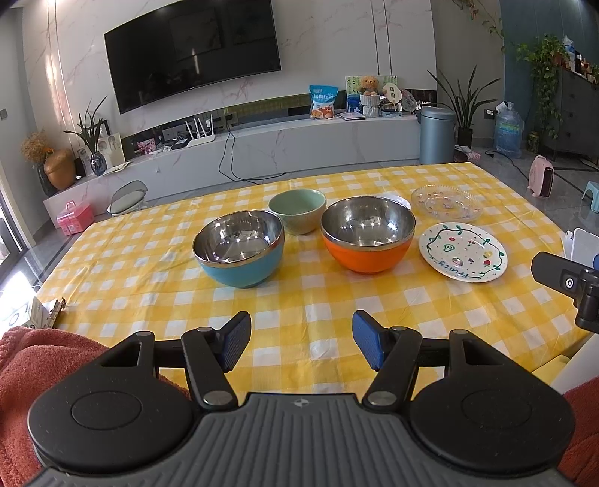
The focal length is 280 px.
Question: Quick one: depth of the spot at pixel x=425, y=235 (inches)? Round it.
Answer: Around 16 in.

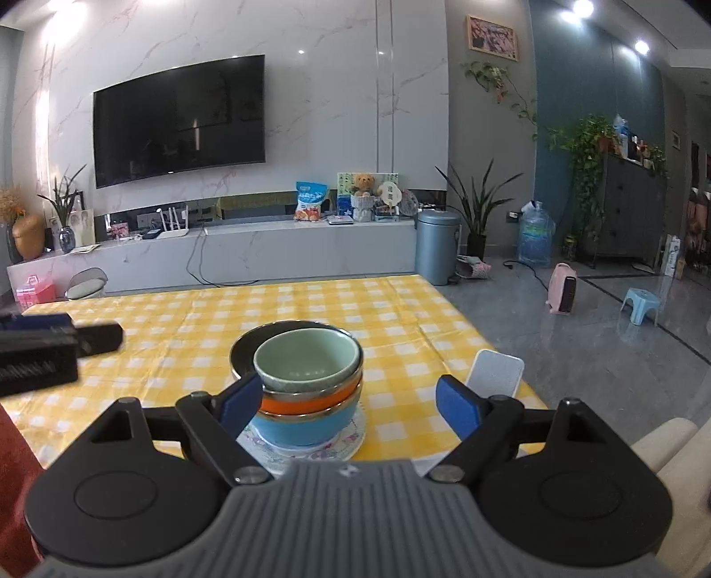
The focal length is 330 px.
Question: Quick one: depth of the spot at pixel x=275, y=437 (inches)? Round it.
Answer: Around 11 in.

